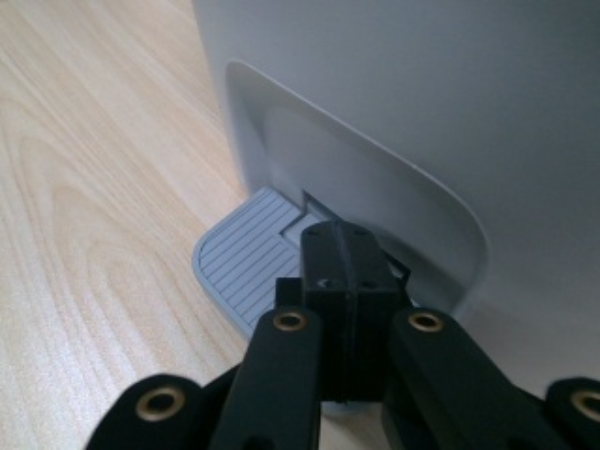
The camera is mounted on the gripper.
Q: distance between the ribbed pedal seen at 252,257 and the spot at pixel 377,336? -> Approximately 1.8 in.
Give me the depth of the spot at pixel 92,357. -> 5.0 in or so.
Is it more than 2.8 in from the camera to the bin wall seen at 477,120? (Y/N) -> N
From this vantage point, how far off is the spot at pixel 182,255? -> About 5.8 in.
So how far away from us is the ribbed pedal seen at 252,257 in this picture? -> 4.4 in or so.
Answer this for the image: the spot at pixel 332,167 closer to the camera than the spot at pixel 19,49? (Y/N) -> Y
Find the difference in distance from the camera, the spot at pixel 225,207 versus the spot at pixel 377,336. -> About 3.4 in.
